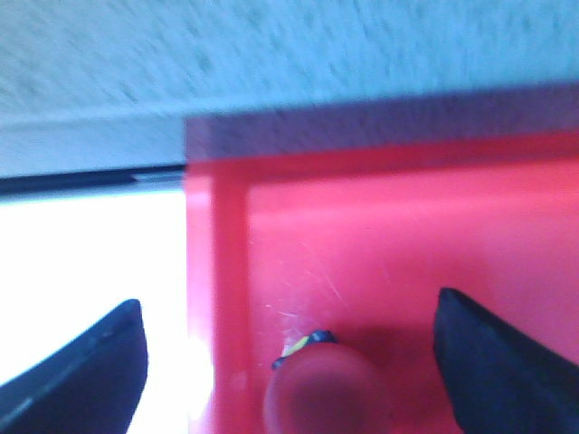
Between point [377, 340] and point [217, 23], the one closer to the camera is point [217, 23].
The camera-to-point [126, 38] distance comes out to one hundred forty-one millimetres.
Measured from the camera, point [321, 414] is one hundred twenty-eight millimetres away.
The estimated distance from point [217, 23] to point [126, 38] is twenty-nine millimetres.
